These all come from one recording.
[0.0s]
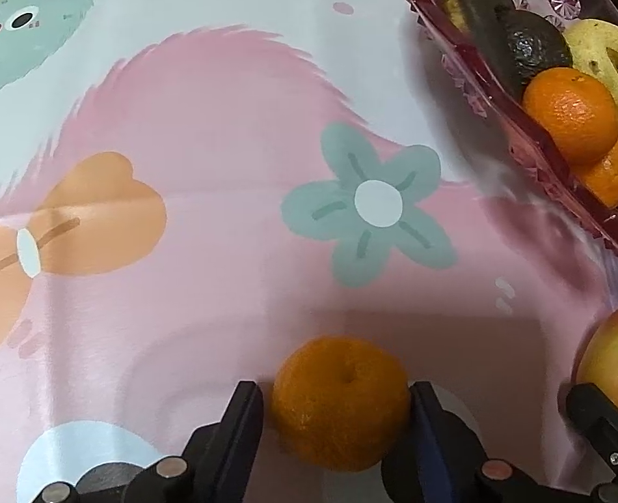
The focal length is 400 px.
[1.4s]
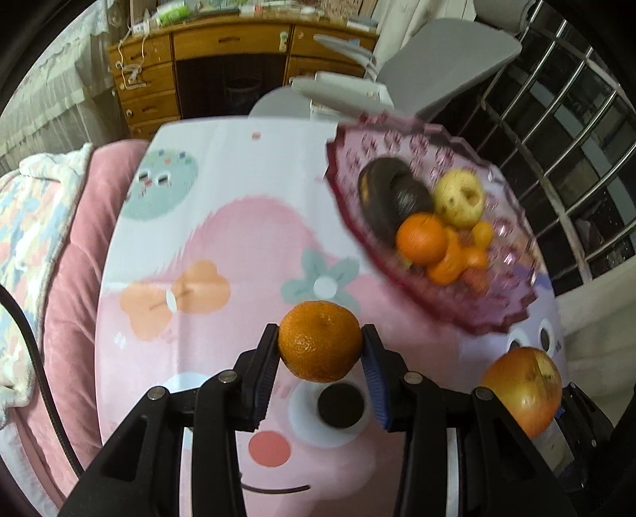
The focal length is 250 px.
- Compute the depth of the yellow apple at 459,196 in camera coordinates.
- Judging by eye, the yellow apple at 459,196 is 228 millimeters from the camera.
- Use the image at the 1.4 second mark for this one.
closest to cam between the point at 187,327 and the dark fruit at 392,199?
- Weighing the point at 187,327 against the dark fruit at 392,199 for camera distance, the nearer is the point at 187,327.
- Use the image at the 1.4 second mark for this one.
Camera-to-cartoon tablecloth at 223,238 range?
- Seen from the camera, the cartoon tablecloth at 223,238 lies at a depth of 216 millimeters.
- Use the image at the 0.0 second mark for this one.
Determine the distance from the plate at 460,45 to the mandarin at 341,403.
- Between the plate at 460,45 and the mandarin at 341,403, the distance is 106 millimeters.
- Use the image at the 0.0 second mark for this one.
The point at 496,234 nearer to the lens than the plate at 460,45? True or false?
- False.
